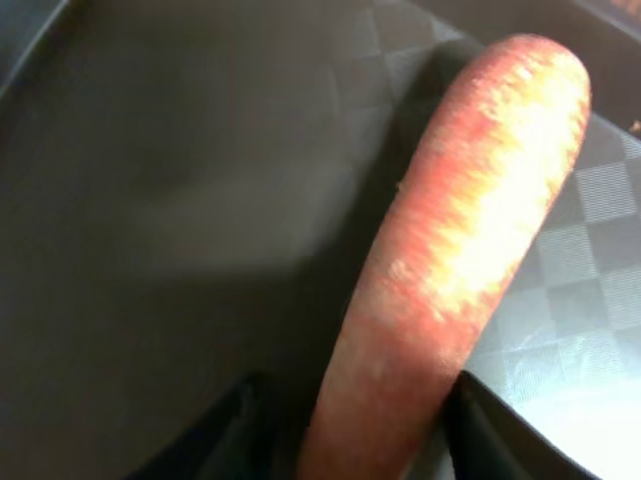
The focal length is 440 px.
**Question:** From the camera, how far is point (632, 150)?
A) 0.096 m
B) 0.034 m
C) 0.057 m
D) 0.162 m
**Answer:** A

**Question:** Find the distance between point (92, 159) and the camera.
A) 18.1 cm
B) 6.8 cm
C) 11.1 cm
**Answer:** C

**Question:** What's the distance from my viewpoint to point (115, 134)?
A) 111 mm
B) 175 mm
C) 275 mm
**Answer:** A

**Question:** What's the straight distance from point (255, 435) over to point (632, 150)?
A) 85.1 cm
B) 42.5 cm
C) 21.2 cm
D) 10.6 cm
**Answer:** D

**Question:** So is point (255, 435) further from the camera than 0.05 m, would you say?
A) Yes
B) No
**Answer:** A

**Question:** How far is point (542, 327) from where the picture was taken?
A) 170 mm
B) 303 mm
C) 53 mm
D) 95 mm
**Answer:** D

